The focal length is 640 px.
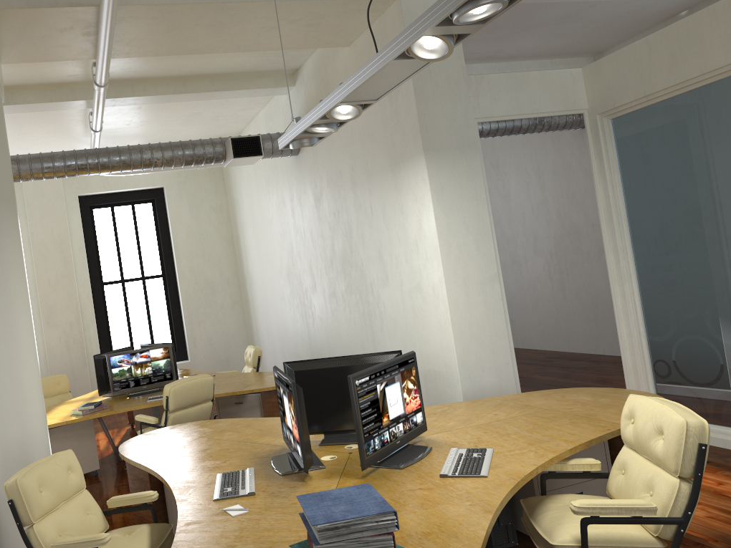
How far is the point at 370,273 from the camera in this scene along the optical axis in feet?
22.7

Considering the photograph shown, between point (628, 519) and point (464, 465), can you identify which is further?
point (464, 465)

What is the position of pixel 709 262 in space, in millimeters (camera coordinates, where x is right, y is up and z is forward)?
(2695, 92, 5742)

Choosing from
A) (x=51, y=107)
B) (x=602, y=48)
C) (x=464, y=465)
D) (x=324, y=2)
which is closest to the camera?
(x=464, y=465)

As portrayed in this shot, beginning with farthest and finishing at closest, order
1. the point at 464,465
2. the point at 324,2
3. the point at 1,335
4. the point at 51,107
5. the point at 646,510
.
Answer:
the point at 51,107 → the point at 324,2 → the point at 1,335 → the point at 464,465 → the point at 646,510

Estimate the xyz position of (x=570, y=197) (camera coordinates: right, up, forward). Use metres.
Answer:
(3.17, 1.22, 10.92)

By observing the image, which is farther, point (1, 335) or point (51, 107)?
point (51, 107)

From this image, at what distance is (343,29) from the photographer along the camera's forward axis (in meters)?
6.14

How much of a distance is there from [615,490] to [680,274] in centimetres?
304

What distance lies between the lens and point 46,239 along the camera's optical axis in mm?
10216

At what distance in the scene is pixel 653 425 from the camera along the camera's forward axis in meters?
3.26

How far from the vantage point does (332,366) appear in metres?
4.25

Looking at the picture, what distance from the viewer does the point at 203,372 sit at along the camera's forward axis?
870 centimetres

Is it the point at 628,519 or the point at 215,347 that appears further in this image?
the point at 215,347

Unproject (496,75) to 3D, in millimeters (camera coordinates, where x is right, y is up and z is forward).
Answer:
(1144, 1784, 6054)

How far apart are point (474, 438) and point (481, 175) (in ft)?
8.77

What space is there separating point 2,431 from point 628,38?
9.20 metres

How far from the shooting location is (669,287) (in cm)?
609

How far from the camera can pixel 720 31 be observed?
5.30 meters

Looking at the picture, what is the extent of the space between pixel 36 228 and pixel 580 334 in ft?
30.3

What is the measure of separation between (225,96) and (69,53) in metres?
2.79

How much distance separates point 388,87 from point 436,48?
0.63 metres

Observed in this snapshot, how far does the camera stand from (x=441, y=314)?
5802 millimetres
